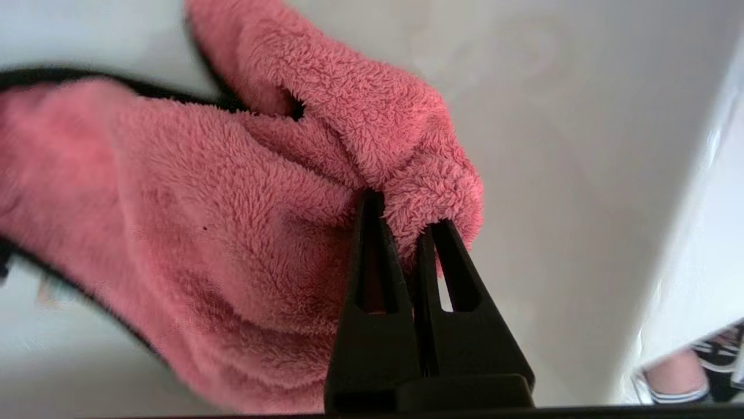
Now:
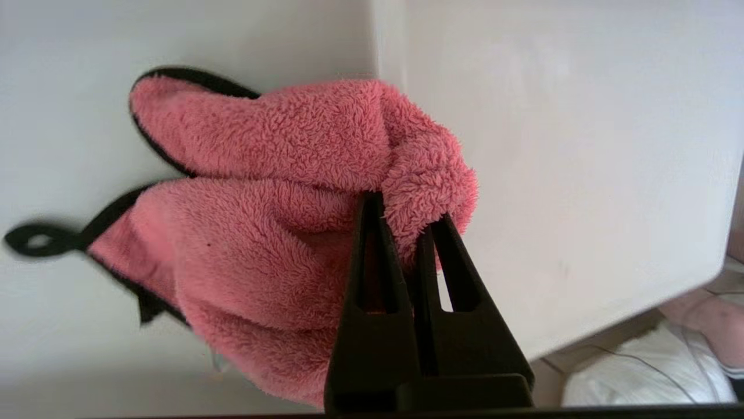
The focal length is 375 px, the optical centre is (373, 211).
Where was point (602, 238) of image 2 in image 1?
[696, 277]
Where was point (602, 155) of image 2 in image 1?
[725, 198]
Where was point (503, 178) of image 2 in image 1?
[656, 207]
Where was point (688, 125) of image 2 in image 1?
out of view
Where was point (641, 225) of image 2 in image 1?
[723, 269]
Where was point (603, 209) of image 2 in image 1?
[706, 250]
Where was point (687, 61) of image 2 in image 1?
out of view
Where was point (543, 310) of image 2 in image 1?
[636, 340]
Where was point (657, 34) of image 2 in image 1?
out of view
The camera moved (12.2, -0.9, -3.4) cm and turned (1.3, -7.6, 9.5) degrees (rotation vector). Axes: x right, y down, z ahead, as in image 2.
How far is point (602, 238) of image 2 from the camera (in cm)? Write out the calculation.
Match in image 1: (696, 277)
Lens distortion: small
Without the rotation = (696, 277) rotated by (-1.3, 7.6, -9.5) degrees = (804, 229)
Shift in x = 804 - 602 = 202 px
Pixels from centre = 804 - 373 = 431 px
Depth = (focal length * move right - pixels from centre * move ahead) / shift = (375 * 12.2 - 431 * (-3.4)) / 202 = (4575 - (-1465.4)) / 202 = 6040.4 / 202 = 29.9 cm
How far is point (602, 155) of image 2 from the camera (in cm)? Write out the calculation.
Match in image 1: (725, 198)
Lens distortion: small
Without the rotation = (725, 198) rotated by (-1.3, 7.6, -9.5) degrees = (823, 134)
Shift in x = 823 - 602 = 221 px
Pixels from centre = 823 - 373 = 450 px
Depth = (focal length * move right - pixels from centre * move ahead) / shift = (375 * 12.2 - 450 * (-3.4)) / 221 = (4575 - (-1530)) / 221 = 6105 / 221 = 27.6 cm
